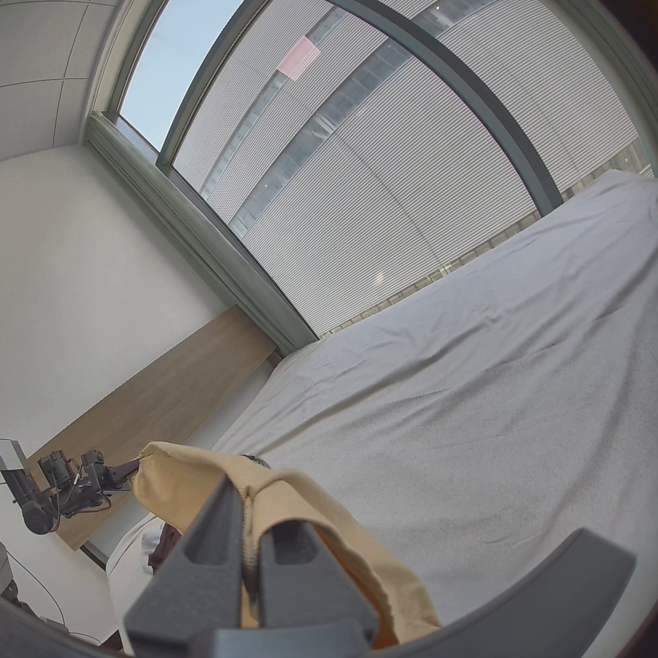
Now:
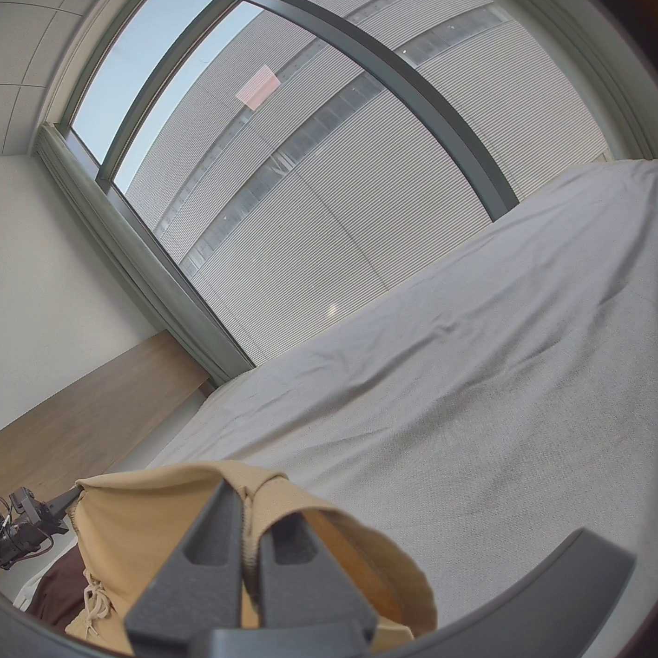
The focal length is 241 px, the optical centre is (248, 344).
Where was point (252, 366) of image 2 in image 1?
[316, 338]
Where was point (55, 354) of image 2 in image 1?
[141, 331]
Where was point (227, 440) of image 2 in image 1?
[314, 400]
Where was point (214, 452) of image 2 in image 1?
[302, 413]
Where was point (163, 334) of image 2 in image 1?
[234, 309]
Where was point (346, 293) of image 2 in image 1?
[406, 273]
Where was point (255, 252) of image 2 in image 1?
[321, 233]
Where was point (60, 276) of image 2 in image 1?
[134, 259]
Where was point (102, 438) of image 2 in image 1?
[190, 402]
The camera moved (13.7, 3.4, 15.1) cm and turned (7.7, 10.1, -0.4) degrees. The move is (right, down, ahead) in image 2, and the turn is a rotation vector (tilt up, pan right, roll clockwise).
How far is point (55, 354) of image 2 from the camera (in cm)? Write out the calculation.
Match in image 1: (141, 331)
Lens distortion: too large to triangulate
Depth by eye ≈ 97.1 cm
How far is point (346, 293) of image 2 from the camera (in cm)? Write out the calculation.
Match in image 1: (406, 273)
Lens distortion: too large to triangulate
Depth by eye ≈ 100.6 cm
